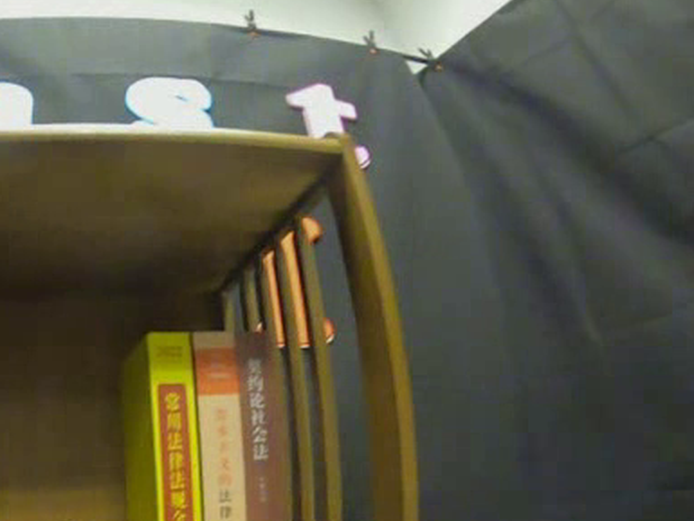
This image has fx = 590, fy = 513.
Query: Estimate the distance from the camera to pixel (x=132, y=401).
Result: About 0.57 metres.
Query: If you measured from the camera, would pixel (x=530, y=91) or pixel (x=401, y=36) be closer?
Result: Pixel (x=530, y=91).
Query: Judging by depth only, is pixel (x=134, y=98) nearer to the viewer than pixel (x=166, y=255)? True or false?
Result: False.
